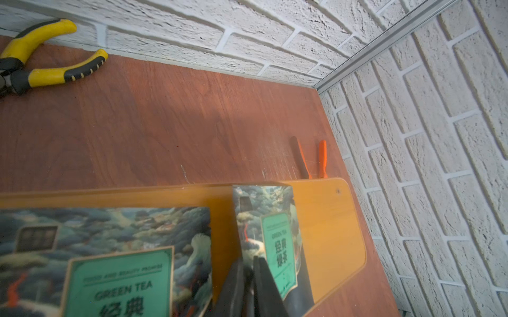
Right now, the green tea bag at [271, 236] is 1.9 cm from the gripper tips.
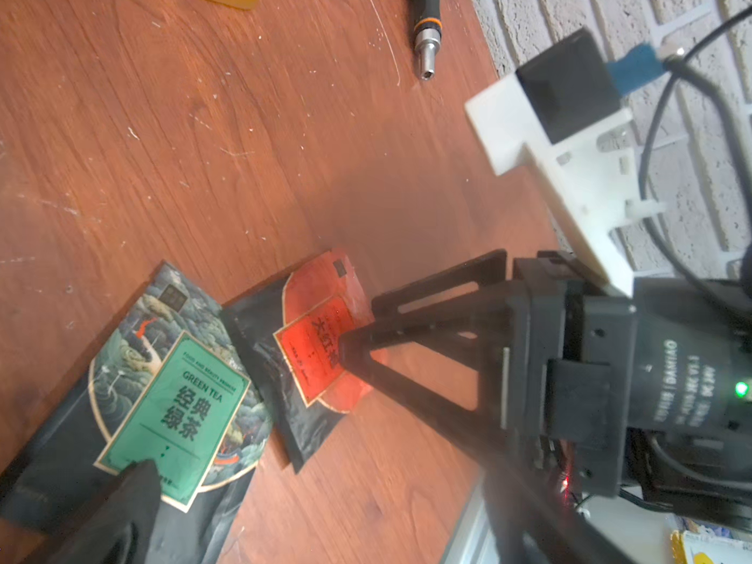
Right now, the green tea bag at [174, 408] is 7.5 cm from the gripper tips.
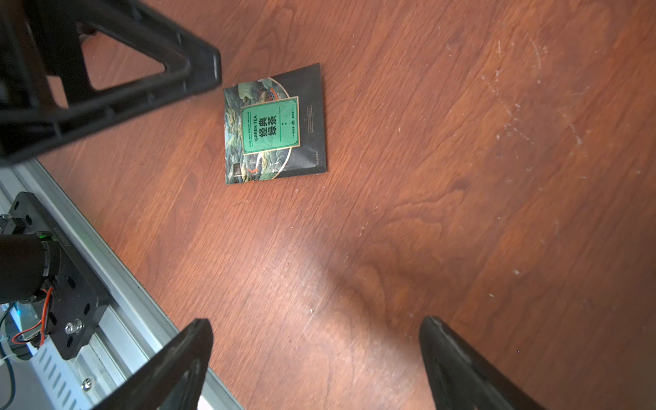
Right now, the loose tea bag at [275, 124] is 14.5 cm from the gripper tips.
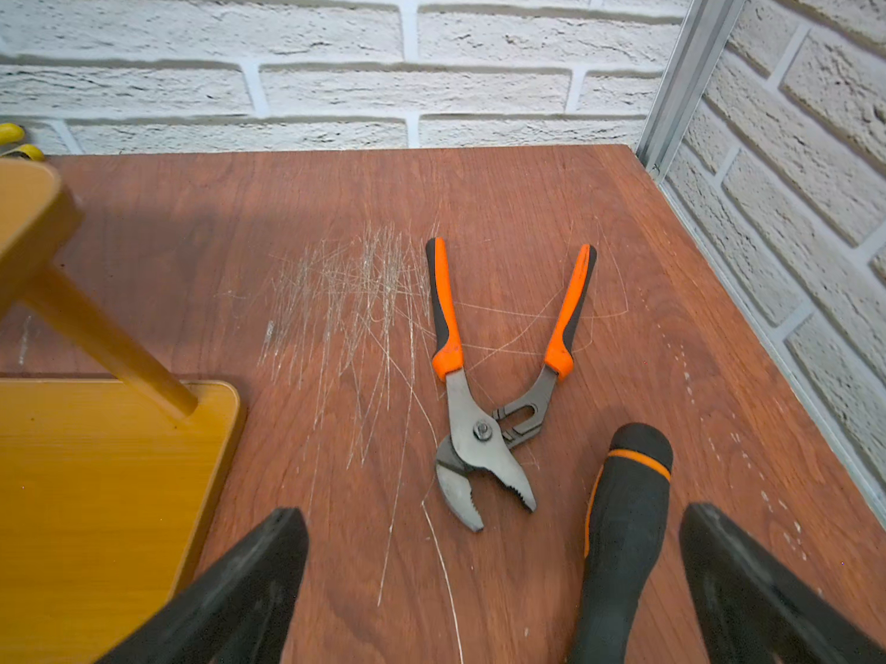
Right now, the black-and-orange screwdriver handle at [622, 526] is 11.3 cm from the gripper tips.
